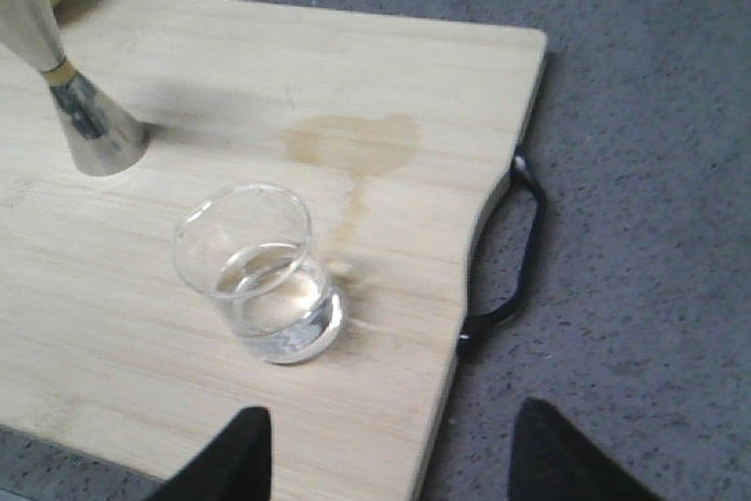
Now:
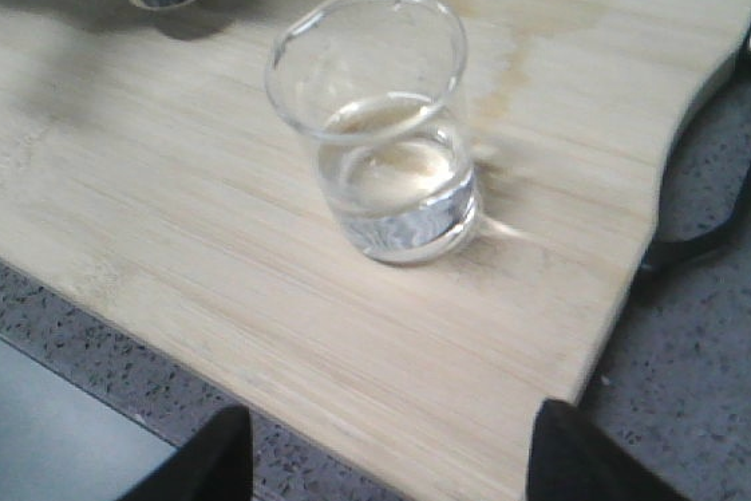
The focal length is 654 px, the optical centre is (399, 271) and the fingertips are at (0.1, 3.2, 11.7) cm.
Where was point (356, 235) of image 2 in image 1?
[256, 348]
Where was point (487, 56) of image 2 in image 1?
[336, 194]
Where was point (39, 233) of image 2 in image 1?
out of view
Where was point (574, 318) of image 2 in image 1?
[420, 382]
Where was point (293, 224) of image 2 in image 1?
[207, 345]
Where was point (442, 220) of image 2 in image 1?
[315, 328]
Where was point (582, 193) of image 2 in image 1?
[415, 291]
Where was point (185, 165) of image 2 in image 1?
[111, 311]
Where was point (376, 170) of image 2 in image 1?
[262, 298]
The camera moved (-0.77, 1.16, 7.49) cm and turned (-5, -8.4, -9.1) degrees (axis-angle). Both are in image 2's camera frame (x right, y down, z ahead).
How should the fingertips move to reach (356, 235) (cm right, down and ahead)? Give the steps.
Same point in image 1: (256, 348)
Lens distortion: small
With the camera's turn undone = (256, 348) rotated by (5, 8.4, 9.1) degrees = (349, 274)
Shift in y = 274 - 235 = 39 px
Pixels from centre = 274 - 271 = 3 px
Depth = (focal length * move down - pixels from centre * move ahead) / shift = (654 * 1.16 - 3 * 7.49) / 39 = (758.64 - 22.47) / 39 = 736.17 / 39 = 18.9 cm
Right of the camera = (x - centre x) * depth / focal length = (356 - 399) * 18.9 / 654 = -1.2 cm
Down from the camera = (y - centre y) * depth / focal length = (235 - 271) * 18.9 / 654 = -1.0 cm
Offset = (right, down, depth) - fingertips = (-1.2, -1.0, 18.9) - (0.1, 3.2, 11.7) = (-1.3, -4.2, 7.2) cm
Between the fingers? no
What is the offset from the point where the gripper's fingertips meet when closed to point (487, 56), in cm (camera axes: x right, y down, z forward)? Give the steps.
Same point in image 1: (336, 194)
Lens distortion: small
With the camera's turn undone = (336, 194) rotated by (5, 8.4, 9.1) degrees = (449, 134)
Shift in y = 134 - 56 = 78 px
Pixels from centre = 134 - 271 = -137 px
Depth = (focal length * move down - pixels from centre * move ahead) / shift = (654 * 1.16 - (-137) * 7.49) / 78 = (758.64 - (-1026.13)) / 78 = 1784.77 / 78 = 22.9 cm
Right of the camera = (x - centre x) * depth / focal length = (487 - 399) * 22.9 / 654 = 3.1 cm
Down from the camera = (y - centre y) * depth / focal length = (56 - 271) * 22.9 / 654 = -7.5 cm
Offset = (right, down, depth) - fingertips = (3.1, -7.5, 22.9) - (0.1, 3.2, 11.7) = (3.0, -10.7, 11.2) cm
Between the fingers? no
